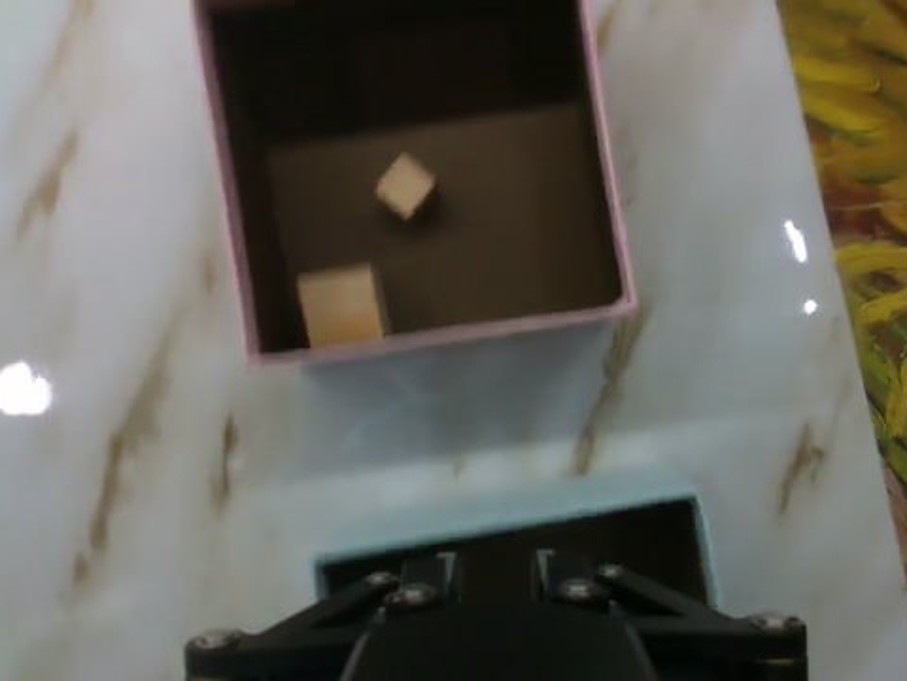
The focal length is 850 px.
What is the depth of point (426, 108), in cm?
37.8
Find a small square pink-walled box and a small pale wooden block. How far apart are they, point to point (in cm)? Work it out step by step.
Small square pink-walled box: pixel (352, 82), depth ~ 37.7 cm
Small pale wooden block: pixel (341, 292), depth ~ 34.7 cm
Gap across the image ~ 9.4 cm
Depth gap = 37.7 - 34.7 = 3.0 cm
Straight-line distance = sqrt(gap across the image**2 + depth gap**2) = sqrt(9.4**2 + 3.0**2) = 9.9 cm
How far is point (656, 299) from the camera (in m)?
0.38
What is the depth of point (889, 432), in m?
0.38
